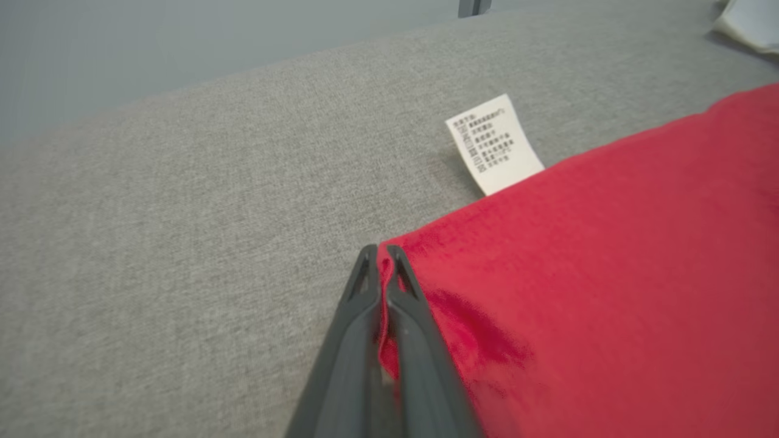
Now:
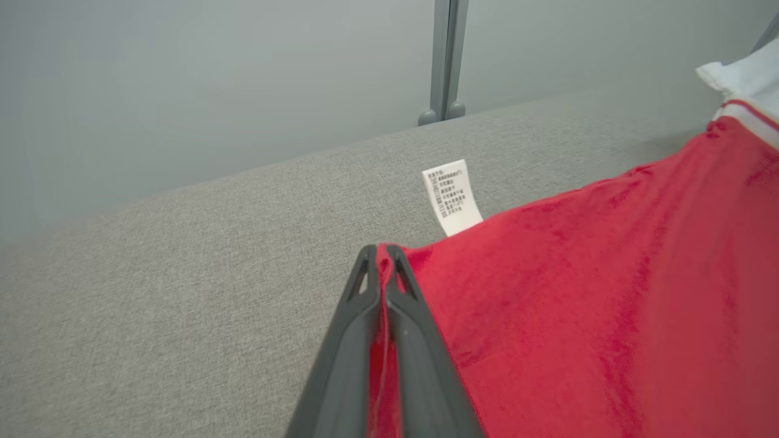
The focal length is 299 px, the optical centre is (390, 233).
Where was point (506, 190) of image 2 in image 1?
[610, 93]
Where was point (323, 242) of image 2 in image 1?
[335, 162]
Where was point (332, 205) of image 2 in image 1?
[346, 110]
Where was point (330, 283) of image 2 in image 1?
[350, 224]
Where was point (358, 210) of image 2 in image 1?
[386, 116]
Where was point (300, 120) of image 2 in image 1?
[297, 26]
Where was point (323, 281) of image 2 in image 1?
[338, 221]
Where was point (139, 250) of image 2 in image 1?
[68, 175]
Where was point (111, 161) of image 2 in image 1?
[69, 78]
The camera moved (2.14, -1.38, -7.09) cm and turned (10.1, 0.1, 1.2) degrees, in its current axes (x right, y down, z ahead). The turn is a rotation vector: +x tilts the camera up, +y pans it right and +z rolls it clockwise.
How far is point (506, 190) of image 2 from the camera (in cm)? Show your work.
Match in image 1: (610, 93)
Lens distortion: small
Corrected for the turn = (610, 93) rotated by (-10.1, -0.1, -1.2) degrees = (593, 149)
Disparity in x = 593 - 506 = 87 px
Pixels from centre = 593 - 390 = 203 px
Depth = (focal length × move right - pixels from centre × move ahead) / disparity = (299 × 2.14 - 203 × (-7.09)) / 87 = (639.86 - (-1439.27)) / 87 = 2079.13 / 87 = 23.9 cm
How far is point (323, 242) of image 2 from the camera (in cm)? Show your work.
Match in image 1: (335, 162)
Lens distortion: small
Corrected for the turn = (335, 162) rotated by (-10.1, -0.1, -1.2) degrees = (335, 217)
Disparity in y = 217 - 242 = -25 px
Pixels from centre = 217 - 233 = -16 px
Depth = (focal length × move down - pixels from centre × move ahead) / disparity = (299 × (-1.38) - (-16) × (-7.09)) / (-25) = (-412.62 - 113.44) / (-25) = -526.06 / (-25) = 21.0 cm
